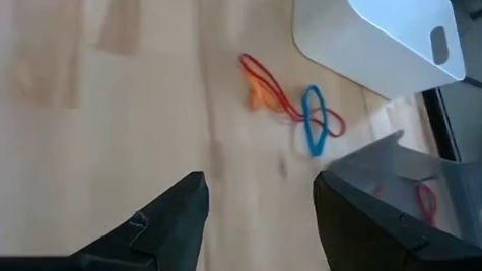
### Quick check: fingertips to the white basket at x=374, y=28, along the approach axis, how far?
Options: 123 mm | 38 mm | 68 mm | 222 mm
222 mm

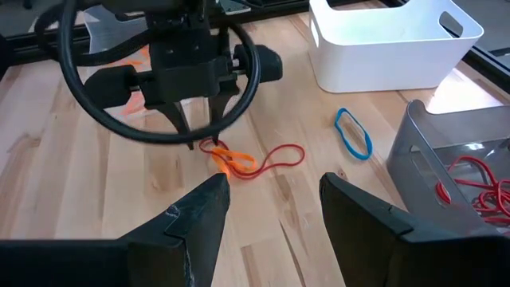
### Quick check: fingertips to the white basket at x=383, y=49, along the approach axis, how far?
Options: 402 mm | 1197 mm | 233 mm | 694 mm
233 mm

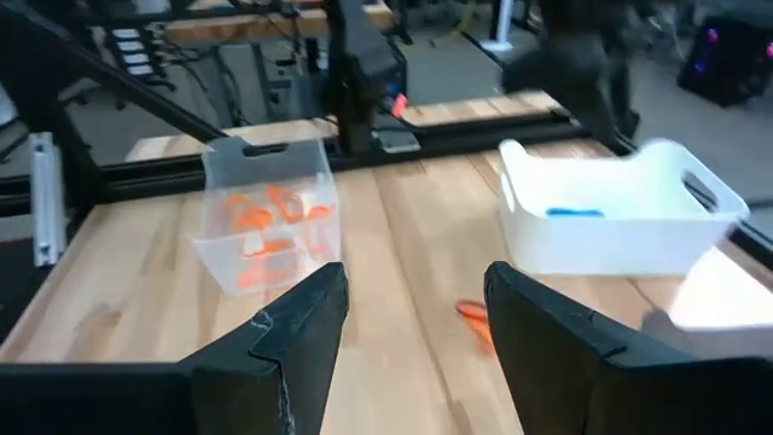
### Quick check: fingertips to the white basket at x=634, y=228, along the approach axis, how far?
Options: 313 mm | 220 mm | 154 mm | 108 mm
220 mm

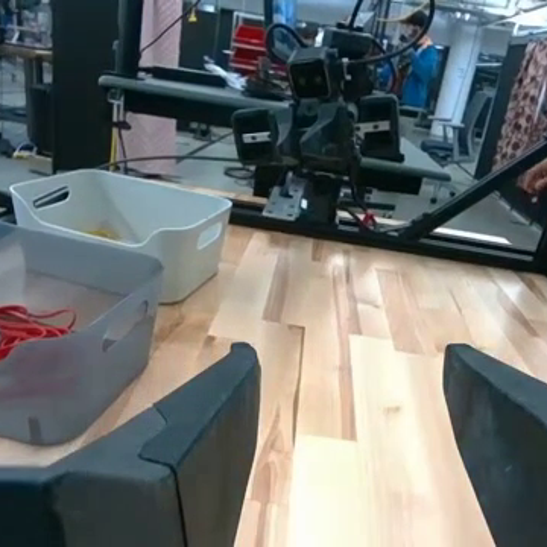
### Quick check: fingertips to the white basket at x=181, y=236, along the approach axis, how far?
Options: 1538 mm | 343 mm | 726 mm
343 mm

